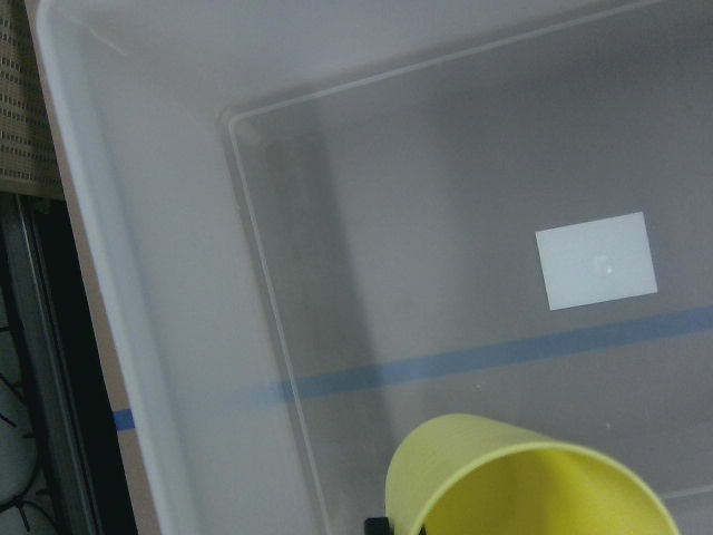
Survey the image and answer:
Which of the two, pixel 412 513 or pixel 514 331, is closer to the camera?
pixel 412 513

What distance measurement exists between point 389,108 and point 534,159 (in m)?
0.067

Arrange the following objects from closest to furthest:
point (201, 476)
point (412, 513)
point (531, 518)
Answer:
point (412, 513)
point (201, 476)
point (531, 518)

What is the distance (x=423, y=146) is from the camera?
0.756 feet

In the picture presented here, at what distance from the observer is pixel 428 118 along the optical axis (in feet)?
0.754

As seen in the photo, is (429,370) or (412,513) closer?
(412,513)

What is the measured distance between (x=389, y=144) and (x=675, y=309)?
142mm

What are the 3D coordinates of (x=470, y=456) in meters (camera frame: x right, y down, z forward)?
(0.040, 0.065, 0.182)

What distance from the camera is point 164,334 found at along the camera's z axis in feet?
0.610

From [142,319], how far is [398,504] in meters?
0.105

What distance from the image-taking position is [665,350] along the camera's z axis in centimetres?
22.1

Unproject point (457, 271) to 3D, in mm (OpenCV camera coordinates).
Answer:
(45, 0, 230)

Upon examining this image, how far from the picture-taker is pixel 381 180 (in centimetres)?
23.3

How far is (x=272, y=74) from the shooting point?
226mm

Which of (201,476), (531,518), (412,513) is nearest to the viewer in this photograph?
(412,513)

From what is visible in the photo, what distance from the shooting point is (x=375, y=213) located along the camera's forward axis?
0.234m

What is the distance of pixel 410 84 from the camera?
9.07 inches

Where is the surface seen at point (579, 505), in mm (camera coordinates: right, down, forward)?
(91, 95, 210)

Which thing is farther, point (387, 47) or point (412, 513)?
point (387, 47)

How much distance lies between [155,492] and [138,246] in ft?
0.256

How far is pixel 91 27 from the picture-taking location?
15.9 cm

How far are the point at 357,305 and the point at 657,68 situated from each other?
0.535 feet
